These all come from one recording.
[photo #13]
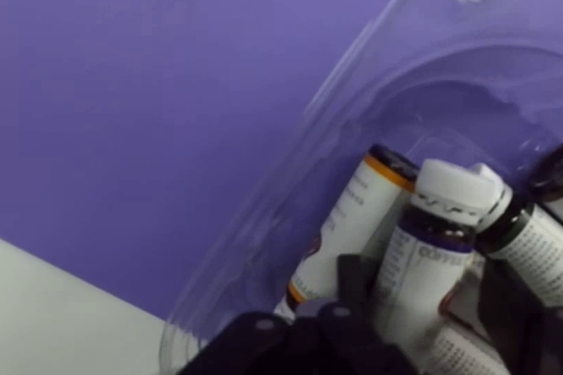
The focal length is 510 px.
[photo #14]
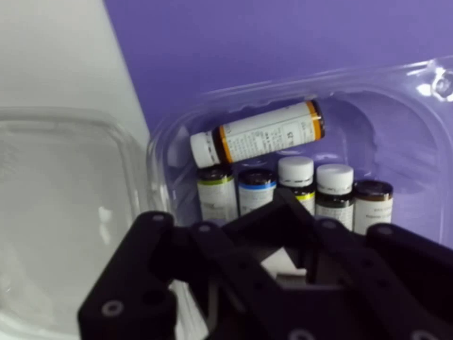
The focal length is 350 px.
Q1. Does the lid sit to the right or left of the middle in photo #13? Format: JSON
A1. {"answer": "right"}

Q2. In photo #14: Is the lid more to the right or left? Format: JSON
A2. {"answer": "right"}

